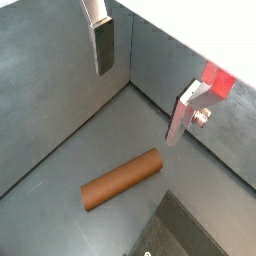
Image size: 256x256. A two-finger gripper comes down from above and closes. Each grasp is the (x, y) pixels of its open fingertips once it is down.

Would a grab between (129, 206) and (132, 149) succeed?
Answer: Yes

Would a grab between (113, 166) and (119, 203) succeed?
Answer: Yes

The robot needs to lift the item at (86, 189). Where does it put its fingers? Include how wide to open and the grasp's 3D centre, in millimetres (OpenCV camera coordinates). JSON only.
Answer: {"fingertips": [[117, 163], [129, 197]], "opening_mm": 55, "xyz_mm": [-4, 71, 291]}

